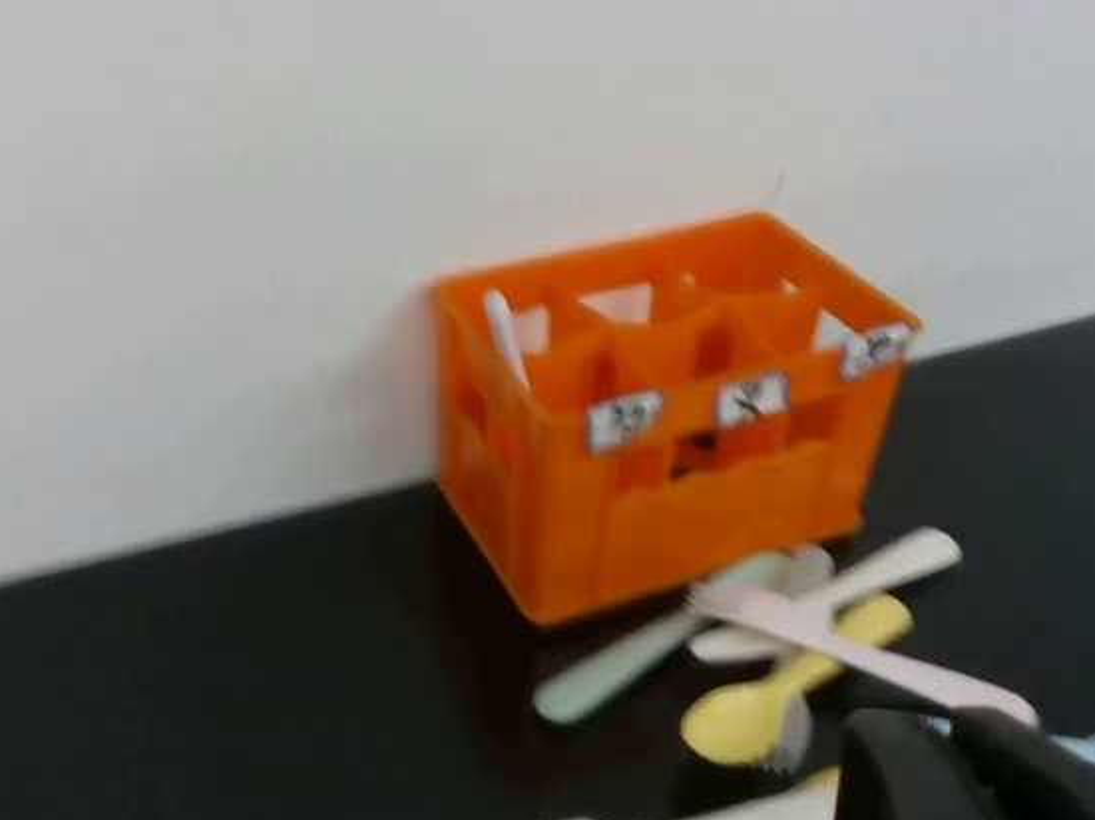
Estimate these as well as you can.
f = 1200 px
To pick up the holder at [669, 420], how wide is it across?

I'd estimate 234 mm.

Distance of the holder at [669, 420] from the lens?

It's roughly 519 mm from the lens.

